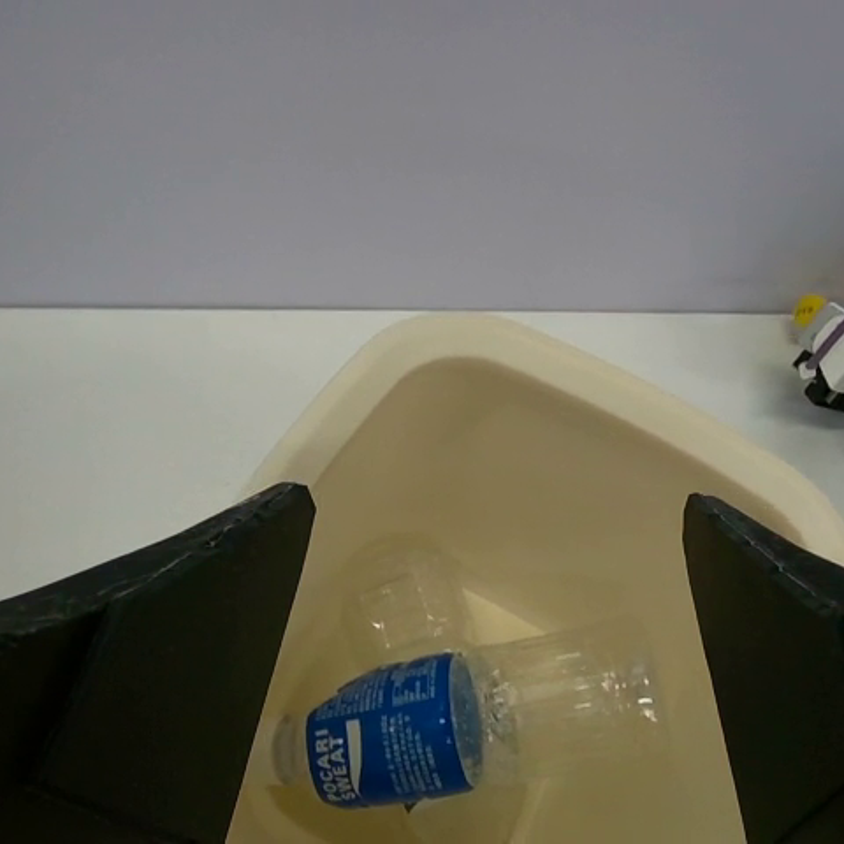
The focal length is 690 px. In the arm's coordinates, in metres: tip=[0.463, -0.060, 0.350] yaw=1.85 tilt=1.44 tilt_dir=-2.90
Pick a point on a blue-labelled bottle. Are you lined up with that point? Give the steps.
Blue-labelled bottle: pixel (400, 728)
Where the gripper would land if it went straight down: (390, 688)
Gap right in the image ≈ 0.005 m
Gap up in the image ≈ -0.018 m
Image right, in the arm's axes = (cos(yaw), sin(yaw)) = (cos(1.85), sin(1.85)) = (-0.276, 0.961)
Image up, in the arm's axes = (-sin(yaw), cos(yaw)) = (-0.961, -0.276)
Move = gap right × image right + gap up × image up = 0.005 × (-0.276, 0.961) + (-0.018) × (-0.961, -0.276) = (0.016, 0.010) m
Goal = tip + move = (0.463, -0.060) + (0.016, 0.010) = (0.479, -0.050) m
Length of the move = √(0.016² + 0.010²) = 0.019 m
Lined up (within 0.02 m)? 0.019 < 0.02, so yes
